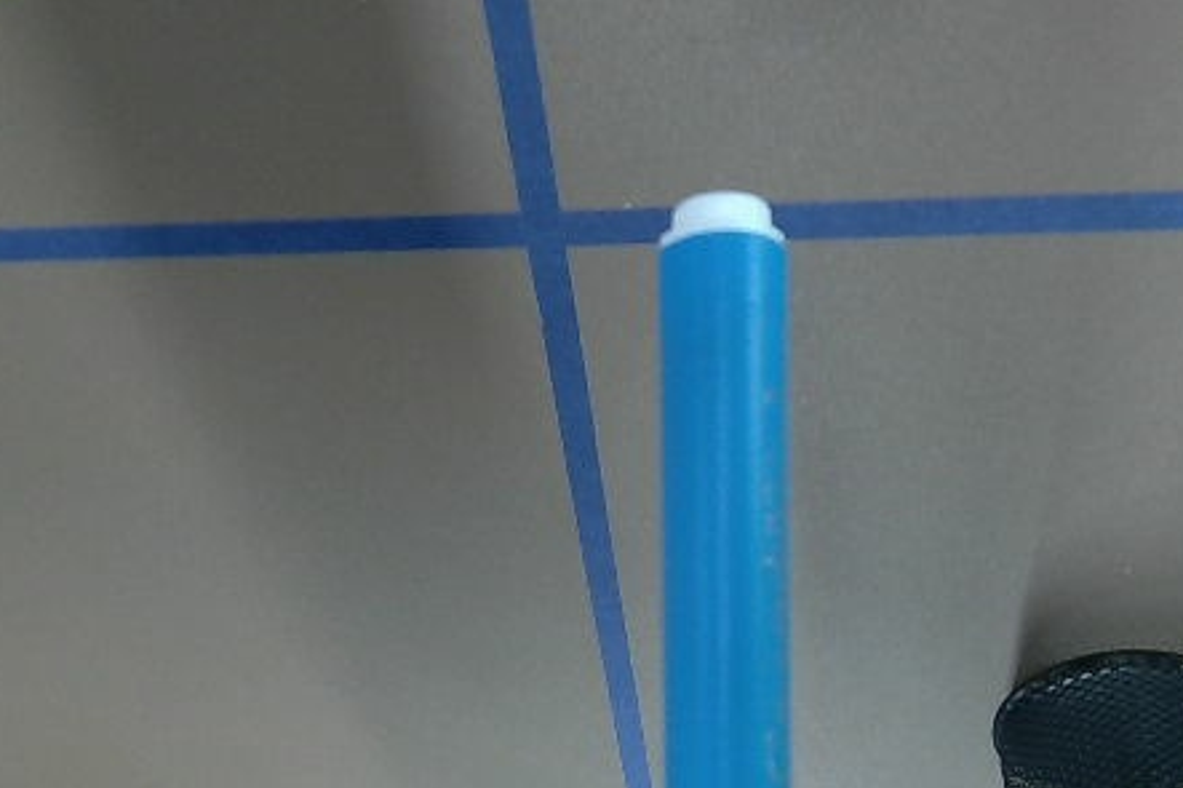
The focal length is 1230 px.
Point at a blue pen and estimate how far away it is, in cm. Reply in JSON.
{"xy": [725, 260], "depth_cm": 12.4}
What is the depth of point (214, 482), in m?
0.387
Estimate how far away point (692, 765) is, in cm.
13.0
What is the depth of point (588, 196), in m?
0.300
